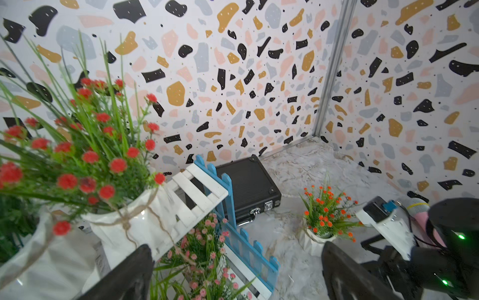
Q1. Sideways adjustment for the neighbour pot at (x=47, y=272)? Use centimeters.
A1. 18 centimeters to the left

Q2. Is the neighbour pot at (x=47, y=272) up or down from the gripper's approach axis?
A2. down

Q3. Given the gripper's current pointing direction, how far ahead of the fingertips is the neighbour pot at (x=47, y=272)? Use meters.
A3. 0.03 meters

